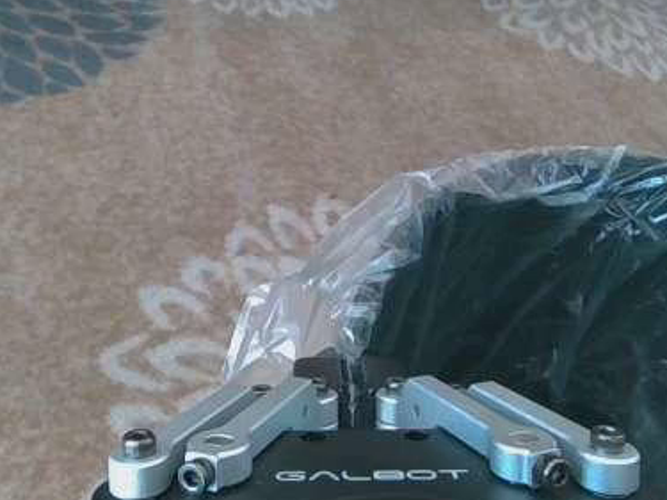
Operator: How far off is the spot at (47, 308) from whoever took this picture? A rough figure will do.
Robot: Depth: 20 in.
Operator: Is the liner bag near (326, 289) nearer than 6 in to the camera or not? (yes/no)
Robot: No
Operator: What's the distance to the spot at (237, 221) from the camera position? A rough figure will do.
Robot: Roughly 23 in from the viewpoint.
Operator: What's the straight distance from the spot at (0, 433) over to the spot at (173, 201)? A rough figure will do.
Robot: My estimate is 9 in.
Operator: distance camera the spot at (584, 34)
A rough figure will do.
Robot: 36 in from the camera.
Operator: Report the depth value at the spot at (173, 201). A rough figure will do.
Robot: About 23 in.
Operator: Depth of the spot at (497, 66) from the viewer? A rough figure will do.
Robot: Estimated at 32 in.
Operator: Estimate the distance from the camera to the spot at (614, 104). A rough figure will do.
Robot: Around 32 in.
